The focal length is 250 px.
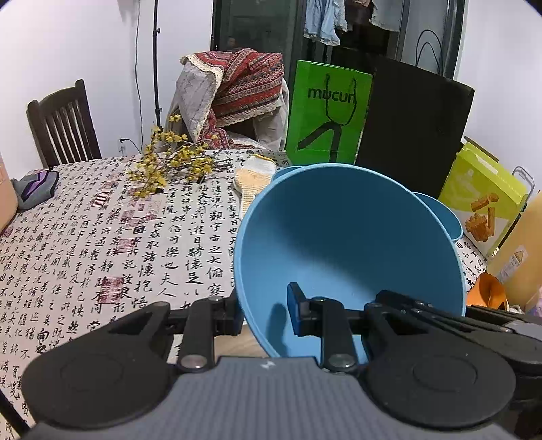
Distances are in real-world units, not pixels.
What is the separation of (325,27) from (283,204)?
8.813 feet

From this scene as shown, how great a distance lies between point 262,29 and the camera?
1.56m

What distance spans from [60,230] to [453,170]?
3.055ft

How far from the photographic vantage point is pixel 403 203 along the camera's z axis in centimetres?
16.9

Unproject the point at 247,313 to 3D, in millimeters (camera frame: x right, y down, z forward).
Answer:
(-9, 38, 104)

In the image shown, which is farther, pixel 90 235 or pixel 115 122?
pixel 115 122

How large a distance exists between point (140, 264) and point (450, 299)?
15.82 inches

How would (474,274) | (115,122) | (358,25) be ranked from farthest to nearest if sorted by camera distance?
(358,25), (115,122), (474,274)

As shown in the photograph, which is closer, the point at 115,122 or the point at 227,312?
the point at 227,312

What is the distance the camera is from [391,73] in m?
0.49

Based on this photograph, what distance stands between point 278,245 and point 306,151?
50.4 centimetres

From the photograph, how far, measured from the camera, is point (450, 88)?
418mm

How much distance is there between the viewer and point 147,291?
1.077 ft

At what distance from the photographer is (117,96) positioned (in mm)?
1294

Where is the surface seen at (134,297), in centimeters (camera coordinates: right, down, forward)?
(-19.3, 10.3, 31.7)

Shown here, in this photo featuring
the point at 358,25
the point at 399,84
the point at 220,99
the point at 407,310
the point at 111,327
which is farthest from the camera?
the point at 358,25

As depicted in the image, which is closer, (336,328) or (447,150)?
(336,328)

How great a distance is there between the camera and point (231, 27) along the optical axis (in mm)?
1498

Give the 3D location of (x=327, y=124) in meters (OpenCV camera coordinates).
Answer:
(0.146, -0.252, 0.583)

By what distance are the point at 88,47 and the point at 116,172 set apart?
3.172 ft

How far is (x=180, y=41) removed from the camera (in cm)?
134.8

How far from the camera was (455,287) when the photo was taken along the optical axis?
133mm

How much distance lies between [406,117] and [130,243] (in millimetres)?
672
